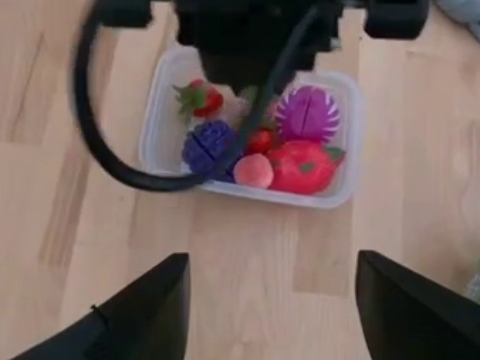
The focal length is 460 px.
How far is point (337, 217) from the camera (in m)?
0.407
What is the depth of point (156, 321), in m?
0.075
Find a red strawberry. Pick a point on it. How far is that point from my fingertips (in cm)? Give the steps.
Where the fingertips would meet: pixel (273, 271), depth: about 10.9 cm
Red strawberry: pixel (199, 97), depth: about 39.5 cm
Ahead = object depth - fingertip depth = 39.5 - 10.9 = 28.6 cm
Right of the fingertips: about -3.6 cm
Down from the fingertips: about -10.1 cm
Straight-line distance = sqrt(ahead^2 + right^2 + down^2) = sqrt(28.6^2 + (-3.6)^2 + (-10.1)^2) = 30.5 cm
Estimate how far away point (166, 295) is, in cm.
8.1
